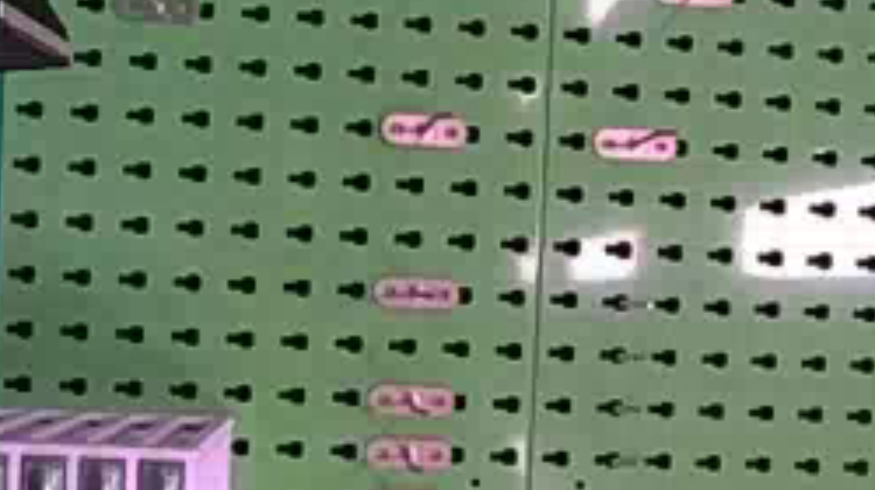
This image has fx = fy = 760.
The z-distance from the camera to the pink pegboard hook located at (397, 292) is 0.69 m.
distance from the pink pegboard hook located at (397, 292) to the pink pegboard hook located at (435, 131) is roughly 0.15 m
